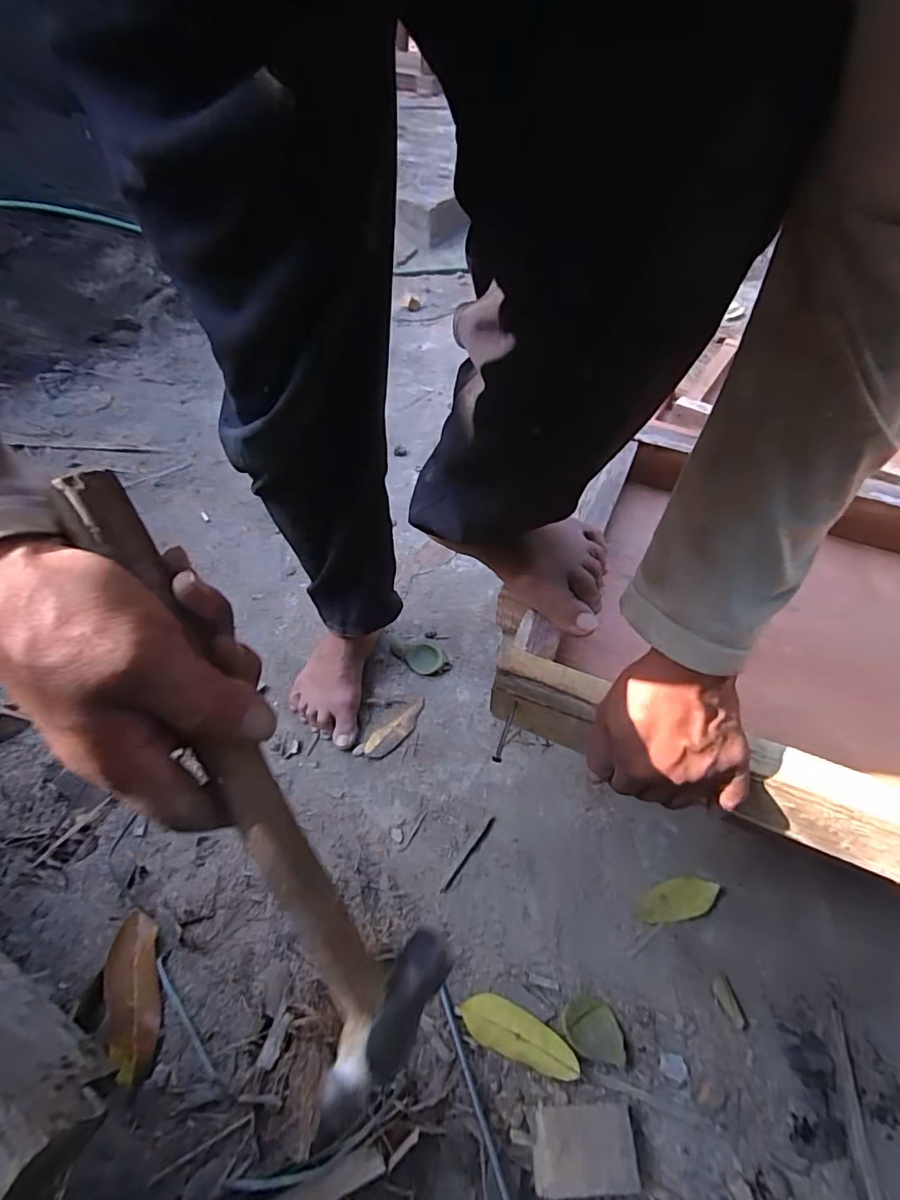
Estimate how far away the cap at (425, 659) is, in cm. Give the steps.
Edge pixels: (404, 659), (446, 659)
Physical size across the view ≈ 6.8 cm
Size in the image = 446 - 404 = 42 px
Focal length ≈ 540 px
Depth = focal length × physical size / size in the image = 540 × 6.8 / 42 = 87.4 cm
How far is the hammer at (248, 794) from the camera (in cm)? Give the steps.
Edge pixels: (92, 472), (365, 1109)
Physical size across the view ≈ 30.8 cm
Size in the image = √((365 - 92)² + (1109 - 472)²) = 693 px
Depth = focal length × physical size / size in the image = 540 × 30.8 / 693 = 24.0 cm
